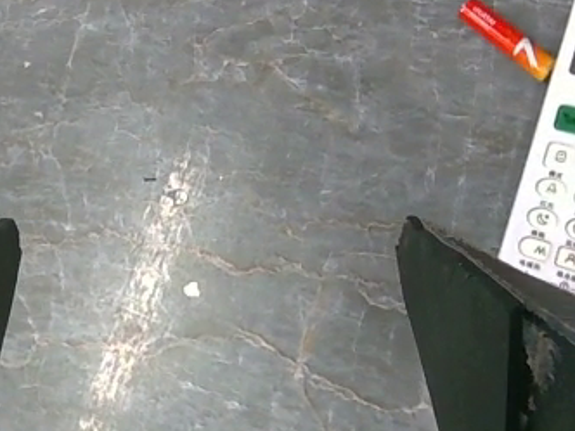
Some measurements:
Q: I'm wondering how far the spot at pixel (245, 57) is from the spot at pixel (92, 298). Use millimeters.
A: 129 mm
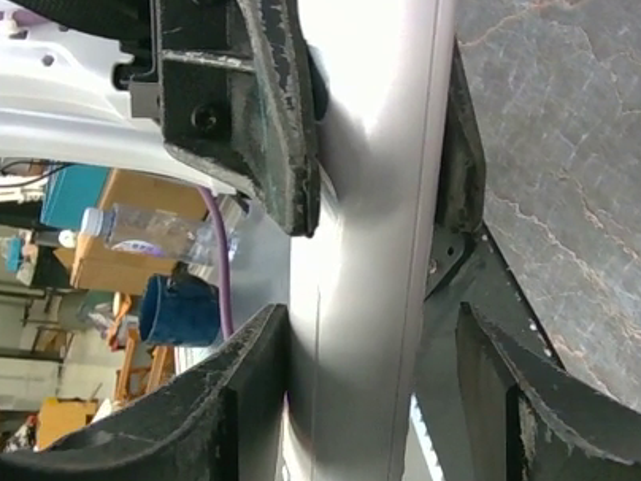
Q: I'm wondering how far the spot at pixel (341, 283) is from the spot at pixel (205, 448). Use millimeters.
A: 42 mm
